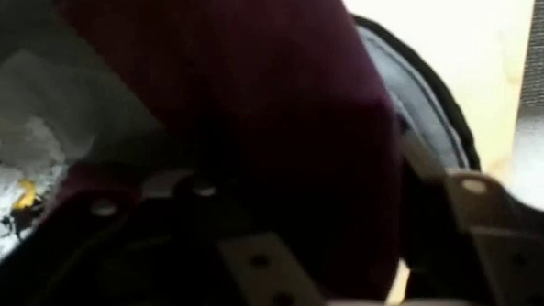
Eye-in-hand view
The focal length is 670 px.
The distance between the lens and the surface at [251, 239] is 10.6 cm.
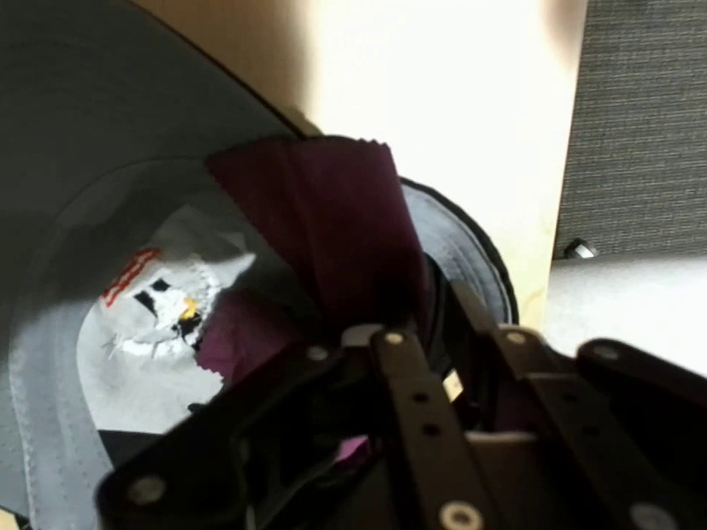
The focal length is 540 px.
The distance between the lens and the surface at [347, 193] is 16.1 cm.
